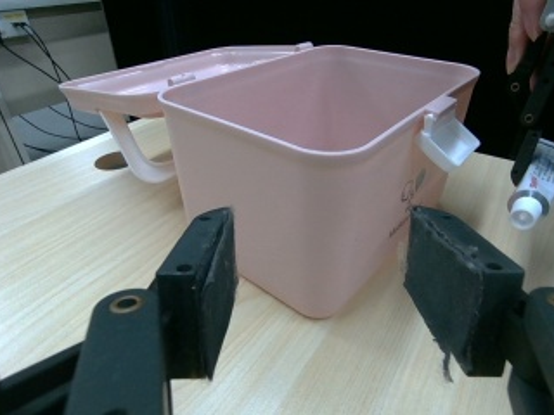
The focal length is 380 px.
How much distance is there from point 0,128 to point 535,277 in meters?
1.652

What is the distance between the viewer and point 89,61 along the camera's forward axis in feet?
4.903

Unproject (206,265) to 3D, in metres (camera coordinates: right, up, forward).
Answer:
(-0.014, -0.012, 0.079)

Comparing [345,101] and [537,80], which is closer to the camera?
[537,80]

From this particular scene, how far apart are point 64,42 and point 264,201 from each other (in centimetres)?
154.9

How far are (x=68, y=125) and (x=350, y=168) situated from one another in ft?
6.672

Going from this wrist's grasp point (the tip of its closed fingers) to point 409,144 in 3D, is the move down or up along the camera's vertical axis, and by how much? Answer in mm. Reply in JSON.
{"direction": "up", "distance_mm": 46}

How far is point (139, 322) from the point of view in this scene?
0.213ft

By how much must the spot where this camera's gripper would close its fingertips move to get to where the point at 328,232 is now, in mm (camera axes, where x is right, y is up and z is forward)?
(14, -6, 91)

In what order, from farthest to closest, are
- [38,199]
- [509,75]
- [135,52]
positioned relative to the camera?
1. [135,52]
2. [38,199]
3. [509,75]

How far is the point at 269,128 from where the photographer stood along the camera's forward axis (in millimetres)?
358

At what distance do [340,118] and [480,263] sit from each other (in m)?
0.360

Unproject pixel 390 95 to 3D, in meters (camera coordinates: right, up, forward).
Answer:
(0.111, 0.109, 0.361)

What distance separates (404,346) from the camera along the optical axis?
0.768ft

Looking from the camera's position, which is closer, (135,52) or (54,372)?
(54,372)

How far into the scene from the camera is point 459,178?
405 mm

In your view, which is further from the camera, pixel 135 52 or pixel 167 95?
pixel 135 52

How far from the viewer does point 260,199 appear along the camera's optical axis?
8.66 inches

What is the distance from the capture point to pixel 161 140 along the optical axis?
49.8cm

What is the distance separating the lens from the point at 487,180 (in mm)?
401

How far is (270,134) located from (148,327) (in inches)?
12.32

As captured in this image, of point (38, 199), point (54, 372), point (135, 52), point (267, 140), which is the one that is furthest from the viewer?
point (135, 52)

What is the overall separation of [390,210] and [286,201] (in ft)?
0.270

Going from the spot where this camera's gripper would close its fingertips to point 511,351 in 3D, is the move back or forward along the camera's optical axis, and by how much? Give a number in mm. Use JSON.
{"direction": "back", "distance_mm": 48}

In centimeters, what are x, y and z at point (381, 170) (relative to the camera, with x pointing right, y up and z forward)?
(5.8, 2.1, 20.6)

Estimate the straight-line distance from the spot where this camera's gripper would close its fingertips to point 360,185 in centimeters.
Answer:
8.8

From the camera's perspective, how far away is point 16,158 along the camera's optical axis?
4.773 feet
